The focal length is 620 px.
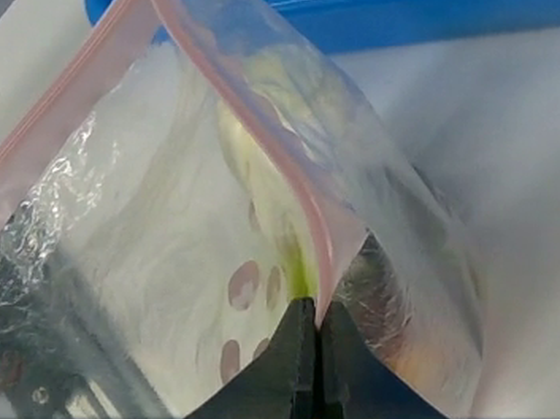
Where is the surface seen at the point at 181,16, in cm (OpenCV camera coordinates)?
(-2.5, -4.8, 16.0)

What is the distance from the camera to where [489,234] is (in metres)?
0.41

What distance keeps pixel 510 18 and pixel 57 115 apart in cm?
32.8

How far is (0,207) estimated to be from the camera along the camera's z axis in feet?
0.58

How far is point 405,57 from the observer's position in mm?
464

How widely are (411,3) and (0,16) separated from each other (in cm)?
52.2

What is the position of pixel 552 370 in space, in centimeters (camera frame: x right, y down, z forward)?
(17.4, 10.3, 38.1)

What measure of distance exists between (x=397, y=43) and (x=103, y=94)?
1.073 ft

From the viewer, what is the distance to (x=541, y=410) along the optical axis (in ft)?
1.24

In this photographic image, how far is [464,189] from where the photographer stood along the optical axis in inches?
16.84

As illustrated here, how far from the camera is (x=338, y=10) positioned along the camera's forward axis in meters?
0.36

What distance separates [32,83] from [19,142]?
49.2cm

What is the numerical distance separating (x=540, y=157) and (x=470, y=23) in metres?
0.10

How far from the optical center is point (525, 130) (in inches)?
16.44

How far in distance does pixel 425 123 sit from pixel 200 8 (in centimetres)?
30.8

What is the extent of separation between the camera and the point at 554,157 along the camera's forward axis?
0.41m

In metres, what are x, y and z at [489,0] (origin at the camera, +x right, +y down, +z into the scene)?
(0.126, -0.125, 0.368)

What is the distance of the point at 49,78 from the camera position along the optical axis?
617mm
